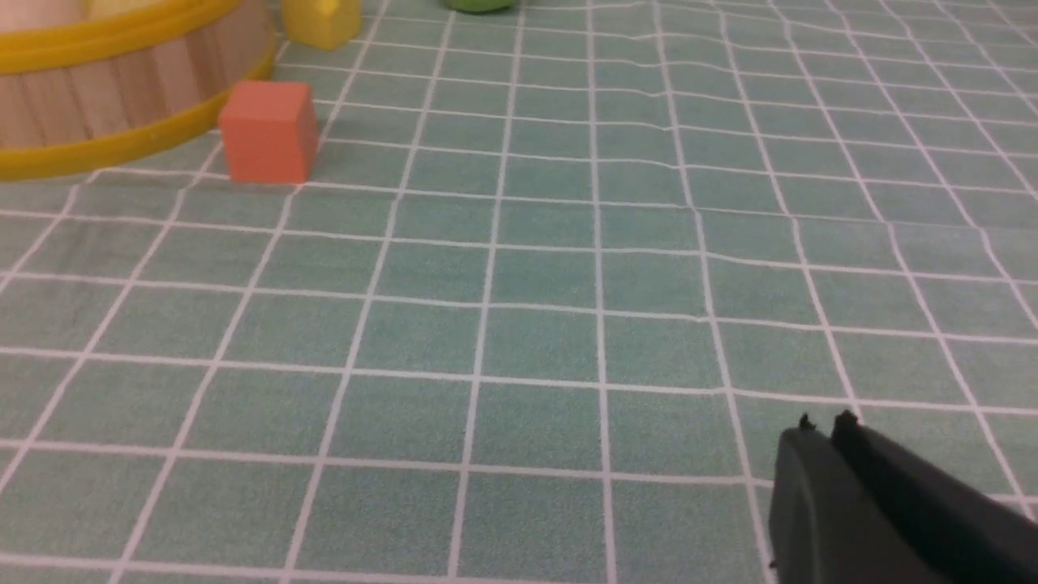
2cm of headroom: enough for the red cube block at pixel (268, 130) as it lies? Nope
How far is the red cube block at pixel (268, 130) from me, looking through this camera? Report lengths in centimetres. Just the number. 33.4
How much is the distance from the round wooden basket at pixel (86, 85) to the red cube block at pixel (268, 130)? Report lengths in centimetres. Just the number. 8.2
